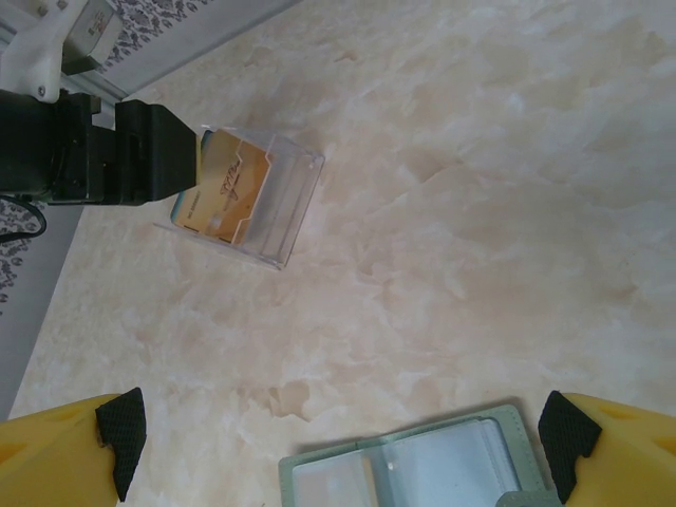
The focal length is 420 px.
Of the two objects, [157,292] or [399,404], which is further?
[157,292]

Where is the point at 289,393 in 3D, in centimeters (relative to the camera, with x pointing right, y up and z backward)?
(-3.5, -9.9, -30.4)

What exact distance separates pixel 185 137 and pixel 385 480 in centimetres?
24.7

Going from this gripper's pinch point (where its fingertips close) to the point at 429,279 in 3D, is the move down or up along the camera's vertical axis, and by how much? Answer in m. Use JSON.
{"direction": "up", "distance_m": 0.022}

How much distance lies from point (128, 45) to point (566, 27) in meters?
0.63

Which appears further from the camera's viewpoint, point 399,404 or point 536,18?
point 536,18

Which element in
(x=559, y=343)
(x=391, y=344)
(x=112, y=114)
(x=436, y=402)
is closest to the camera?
(x=559, y=343)

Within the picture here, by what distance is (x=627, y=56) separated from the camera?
9.41 inches

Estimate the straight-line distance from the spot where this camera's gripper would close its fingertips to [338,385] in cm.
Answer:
19.6

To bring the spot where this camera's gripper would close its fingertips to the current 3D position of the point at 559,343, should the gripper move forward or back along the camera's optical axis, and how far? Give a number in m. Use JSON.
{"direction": "forward", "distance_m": 0.120}

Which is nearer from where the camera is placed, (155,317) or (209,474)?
(209,474)

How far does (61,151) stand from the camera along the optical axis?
0.768 feet

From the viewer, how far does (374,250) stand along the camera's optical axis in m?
0.30

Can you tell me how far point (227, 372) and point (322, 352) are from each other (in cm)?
10.1

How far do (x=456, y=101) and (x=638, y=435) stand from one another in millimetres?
275

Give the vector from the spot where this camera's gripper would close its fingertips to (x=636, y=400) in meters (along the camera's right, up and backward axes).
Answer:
(0.135, -0.030, -0.094)

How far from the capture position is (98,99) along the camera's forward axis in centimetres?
23.4

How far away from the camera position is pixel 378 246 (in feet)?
0.98

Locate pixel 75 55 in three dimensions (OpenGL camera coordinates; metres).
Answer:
(-0.158, 0.122, -0.246)

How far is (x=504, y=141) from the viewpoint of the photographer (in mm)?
268

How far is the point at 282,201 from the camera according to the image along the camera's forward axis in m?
0.36

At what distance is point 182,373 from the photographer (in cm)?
38.5

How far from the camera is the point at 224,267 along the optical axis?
399 millimetres

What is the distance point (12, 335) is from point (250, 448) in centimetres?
54.2

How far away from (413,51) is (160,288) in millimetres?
348

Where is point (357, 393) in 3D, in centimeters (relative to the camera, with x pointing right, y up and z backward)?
(1.3, -8.9, -27.2)

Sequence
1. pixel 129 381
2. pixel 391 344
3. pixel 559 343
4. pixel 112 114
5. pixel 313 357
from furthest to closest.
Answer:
pixel 112 114 > pixel 129 381 > pixel 313 357 > pixel 391 344 > pixel 559 343
